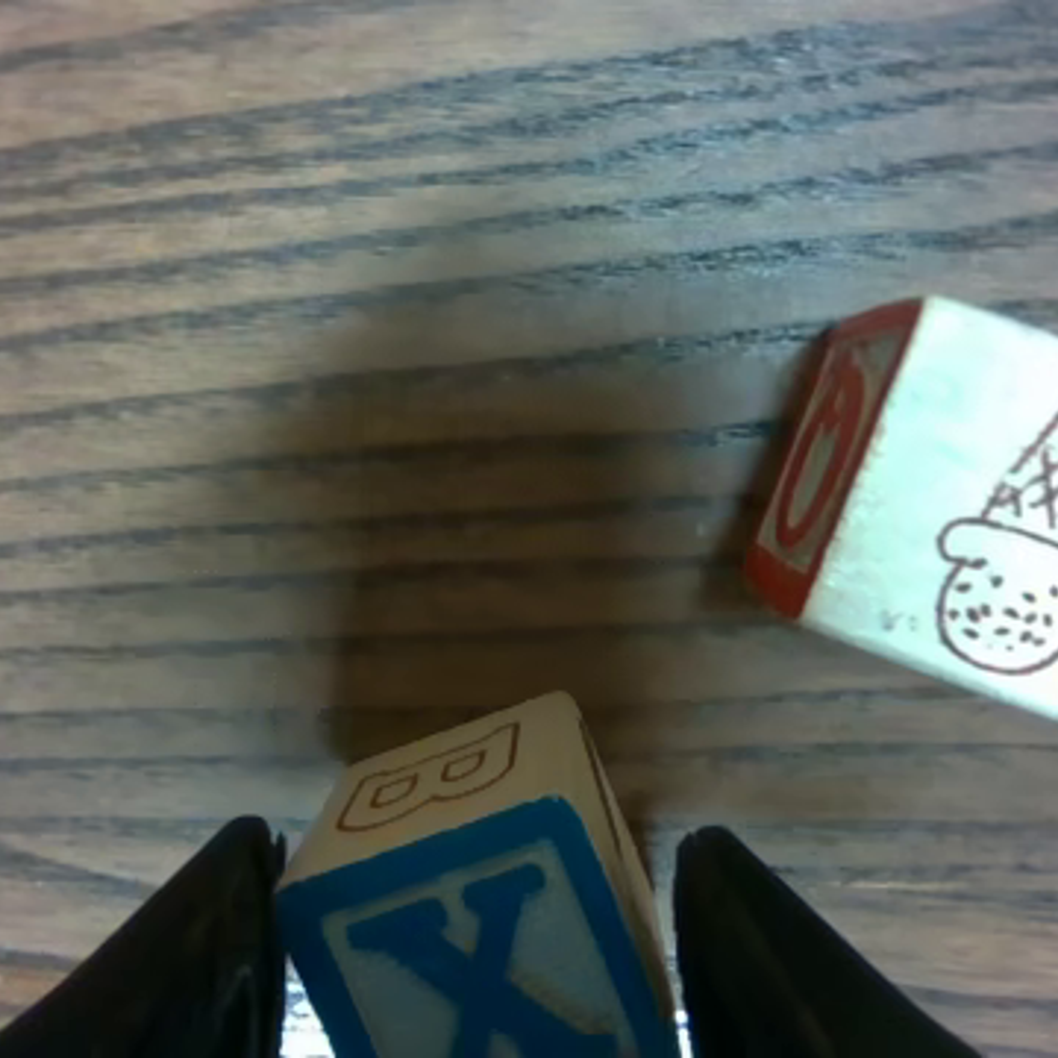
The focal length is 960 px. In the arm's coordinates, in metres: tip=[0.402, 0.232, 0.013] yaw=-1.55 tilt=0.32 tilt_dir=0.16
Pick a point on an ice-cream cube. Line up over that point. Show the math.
Ice-cream cube: pixel (1030, 545)
Spot straight below the gripper: (500, 874)
Offset right in the image ≈ 0.044 m
Offset up in the image ≈ 0.034 m
Image right, in the arm's axes = (cos(yaw), sin(yaw)) = (cos(-1.55), sin(-1.55)) = (0.021, -1.000)
Image up, in the arm's axes = (-sin(yaw), cos(yaw)) = (1.000, 0.021)
Move = offset right * image right + offset up * image up = 0.044 * (0.021, -1.000) + 0.034 * (1.000, 0.021) = (0.035, -0.043) m
Goal = tip + move = (0.402, 0.232) + (0.035, -0.043) = (0.437, 0.189) m
Distance to move = sqrt(0.035^2 + (-0.043)^2) = 0.055 m
Lined up to begin with (within 0.02 m)? 0.055 >= 0.02, so no
